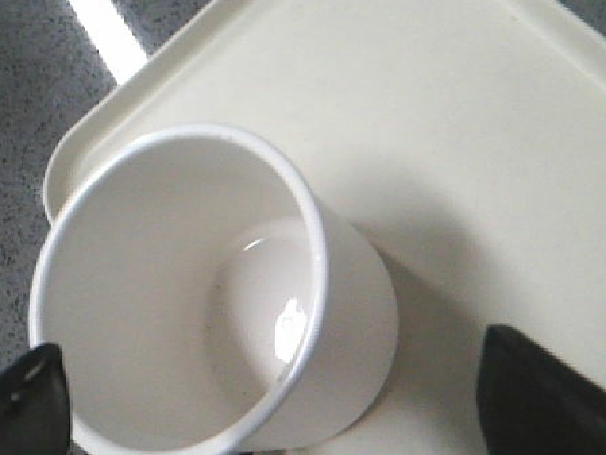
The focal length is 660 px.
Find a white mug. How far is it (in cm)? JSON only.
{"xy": [219, 313], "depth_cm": 26.6}
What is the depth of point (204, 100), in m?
0.313
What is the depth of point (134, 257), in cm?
23.1
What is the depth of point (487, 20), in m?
0.261
